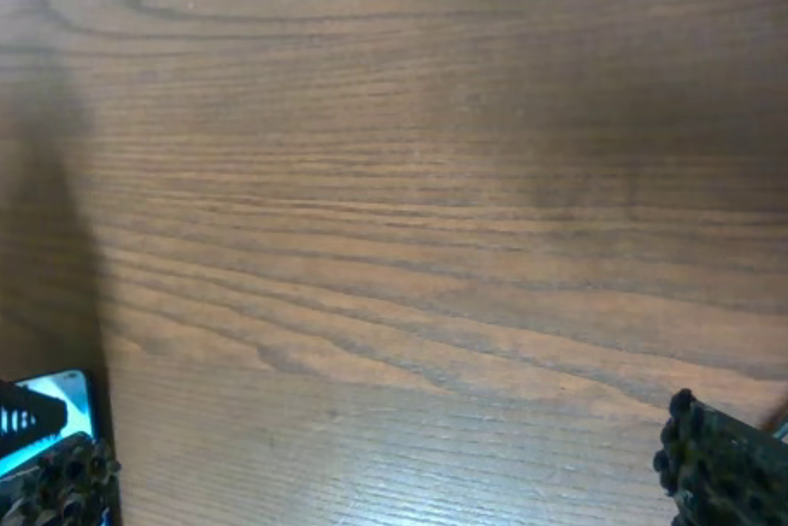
Does the end effector have to travel left to line up with the phone? Return JSON.
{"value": true}

How far away along the pointing direction is the phone from the gripper fingertips, in inches? Roughly is fine. Return JSON.
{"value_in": 8}

